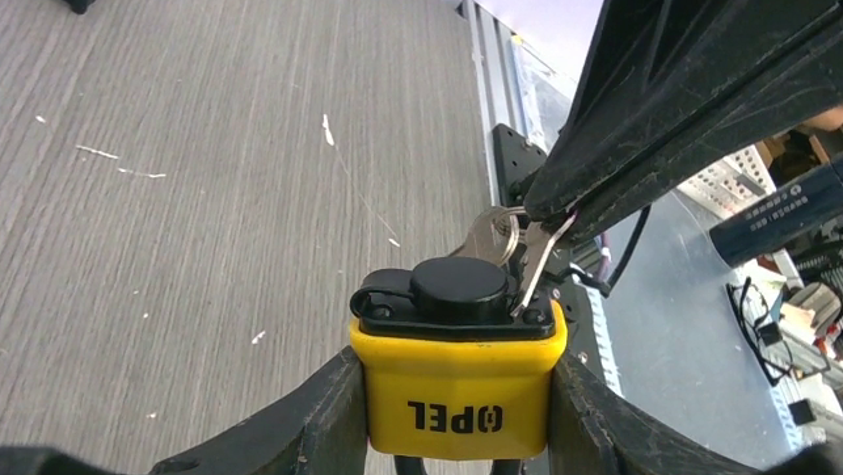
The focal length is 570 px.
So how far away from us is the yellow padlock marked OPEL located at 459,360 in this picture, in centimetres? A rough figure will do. 12 cm.
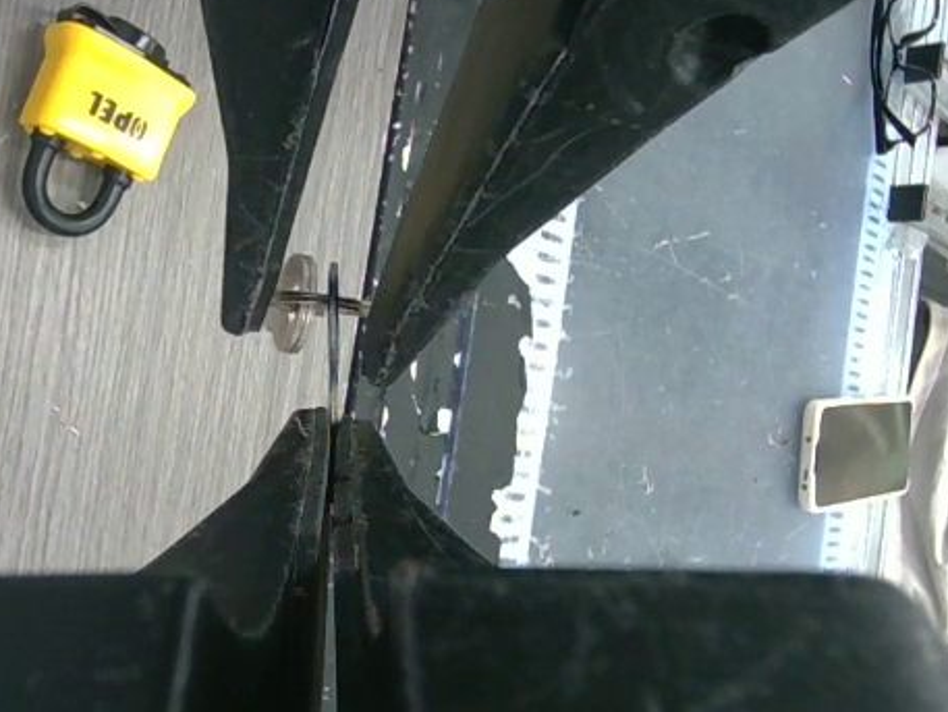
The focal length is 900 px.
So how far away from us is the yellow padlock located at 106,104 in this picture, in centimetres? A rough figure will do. 28 cm.
